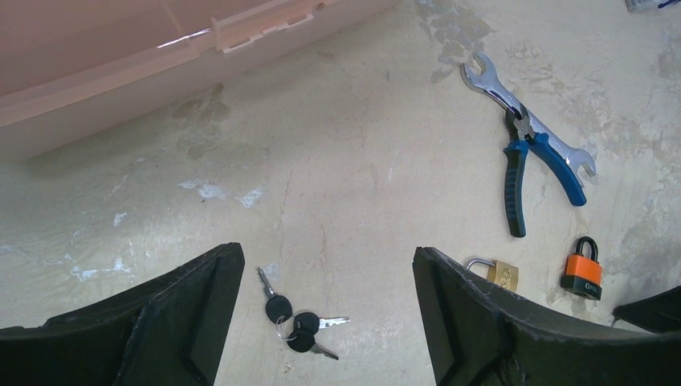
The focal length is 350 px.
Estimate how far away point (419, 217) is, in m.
0.365
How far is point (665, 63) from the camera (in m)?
0.513
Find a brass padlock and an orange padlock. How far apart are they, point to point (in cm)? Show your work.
Brass padlock: pixel (502, 273), depth ≈ 37.6 cm
Orange padlock: pixel (580, 281), depth ≈ 39.5 cm
Gap across the image ≈ 10.0 cm
Depth gap = 39.5 - 37.6 = 1.9 cm
Straight-line distance = √(gap across the image² + depth gap²) = √(10.0² + 1.9²) = 10.2 cm
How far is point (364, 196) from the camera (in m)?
0.349
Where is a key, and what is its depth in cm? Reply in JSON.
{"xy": [277, 305], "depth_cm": 30.9}
